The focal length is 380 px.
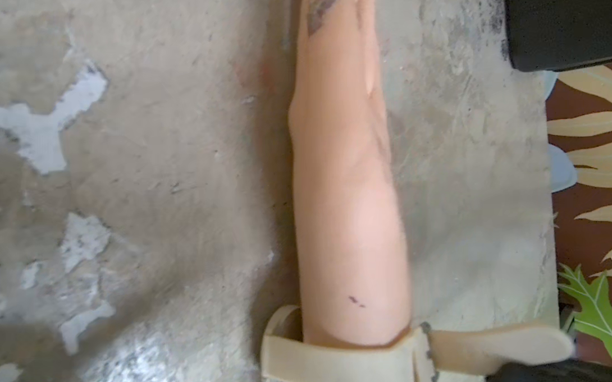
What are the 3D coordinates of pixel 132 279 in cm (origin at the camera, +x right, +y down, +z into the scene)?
(-5.5, 2.6, 11.1)

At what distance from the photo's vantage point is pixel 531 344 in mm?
128

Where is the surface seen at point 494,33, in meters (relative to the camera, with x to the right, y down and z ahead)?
(0.165, -0.132, 0.374)

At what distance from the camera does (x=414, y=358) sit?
13.9cm

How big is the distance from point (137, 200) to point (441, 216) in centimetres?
22.3

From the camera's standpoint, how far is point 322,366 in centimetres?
13.2

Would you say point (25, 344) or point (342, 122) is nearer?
point (25, 344)

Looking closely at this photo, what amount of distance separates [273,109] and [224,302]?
0.076m

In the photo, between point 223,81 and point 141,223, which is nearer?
point 141,223

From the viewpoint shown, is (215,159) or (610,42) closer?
(215,159)

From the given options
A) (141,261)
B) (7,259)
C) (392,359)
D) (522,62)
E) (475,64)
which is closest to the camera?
(7,259)

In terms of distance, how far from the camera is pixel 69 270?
0.318ft

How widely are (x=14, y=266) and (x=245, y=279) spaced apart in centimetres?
8.0

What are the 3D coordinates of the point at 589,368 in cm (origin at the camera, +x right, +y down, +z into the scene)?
(8.1, 4.9, 12.4)

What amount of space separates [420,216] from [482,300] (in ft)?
0.422

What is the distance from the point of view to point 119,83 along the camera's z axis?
11.0 cm

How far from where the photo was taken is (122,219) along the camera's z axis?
10.9 centimetres

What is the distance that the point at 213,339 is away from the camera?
5.27 inches

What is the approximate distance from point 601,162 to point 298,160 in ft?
1.816

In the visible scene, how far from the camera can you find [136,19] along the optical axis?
0.375 ft

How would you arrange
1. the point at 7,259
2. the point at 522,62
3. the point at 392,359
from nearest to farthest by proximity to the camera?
the point at 7,259, the point at 392,359, the point at 522,62

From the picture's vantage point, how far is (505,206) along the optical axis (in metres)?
0.386
